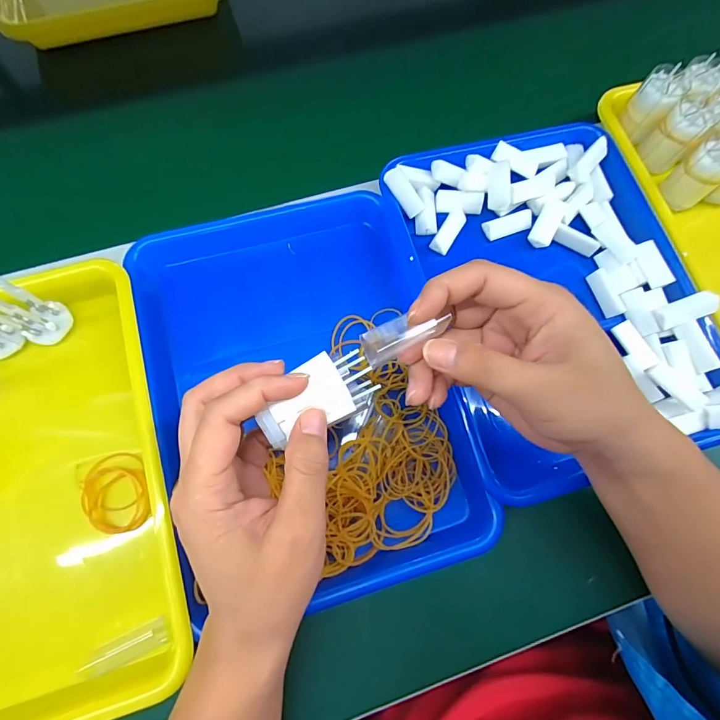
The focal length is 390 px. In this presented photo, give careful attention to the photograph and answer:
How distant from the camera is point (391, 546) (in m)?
0.313

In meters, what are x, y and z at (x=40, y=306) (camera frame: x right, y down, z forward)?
(-0.265, -0.044, 0.326)

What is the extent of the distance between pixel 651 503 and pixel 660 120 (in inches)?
14.41

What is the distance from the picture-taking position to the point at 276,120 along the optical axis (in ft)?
1.994

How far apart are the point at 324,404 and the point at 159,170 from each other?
0.564 m

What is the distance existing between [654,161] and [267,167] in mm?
520

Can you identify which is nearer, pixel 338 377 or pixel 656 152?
pixel 338 377

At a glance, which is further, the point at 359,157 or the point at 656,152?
the point at 359,157

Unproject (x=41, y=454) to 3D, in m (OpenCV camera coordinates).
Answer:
(-0.343, 0.101, 0.423)

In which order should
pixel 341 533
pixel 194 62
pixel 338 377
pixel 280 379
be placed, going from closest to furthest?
1. pixel 280 379
2. pixel 338 377
3. pixel 341 533
4. pixel 194 62

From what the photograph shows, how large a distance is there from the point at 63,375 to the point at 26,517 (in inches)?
5.90

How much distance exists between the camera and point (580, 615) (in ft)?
1.050

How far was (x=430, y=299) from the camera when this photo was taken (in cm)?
21.6

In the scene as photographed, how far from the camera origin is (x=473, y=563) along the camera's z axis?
347 mm

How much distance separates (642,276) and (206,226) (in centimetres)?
41.1

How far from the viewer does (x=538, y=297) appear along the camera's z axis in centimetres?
22.2

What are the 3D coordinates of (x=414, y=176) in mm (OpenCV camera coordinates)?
(53, -179, 383)

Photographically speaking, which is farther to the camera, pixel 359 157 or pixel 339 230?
pixel 359 157

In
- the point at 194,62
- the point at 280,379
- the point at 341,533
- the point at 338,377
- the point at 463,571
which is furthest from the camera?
the point at 194,62

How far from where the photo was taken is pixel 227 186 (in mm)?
641

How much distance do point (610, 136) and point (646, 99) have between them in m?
0.039

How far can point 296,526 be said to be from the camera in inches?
7.84

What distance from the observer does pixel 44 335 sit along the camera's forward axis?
1.095 feet
